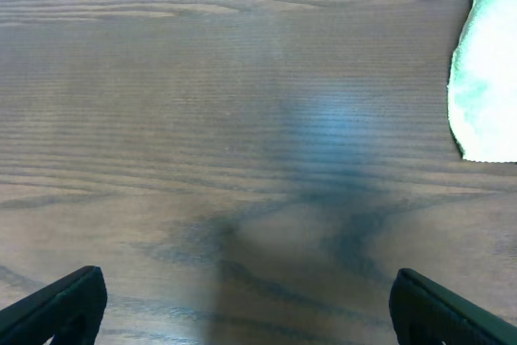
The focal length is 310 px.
Along the direction of approach, how far does the cloth at [498, 82] lie ahead of the tips in mm? Roughly is fine.
~152 mm
What translation, sideways and vertical only, points the jaws at the cloth at [498, 82] in mm? Roughly is fine.
Right by 179 mm; up by 34 mm
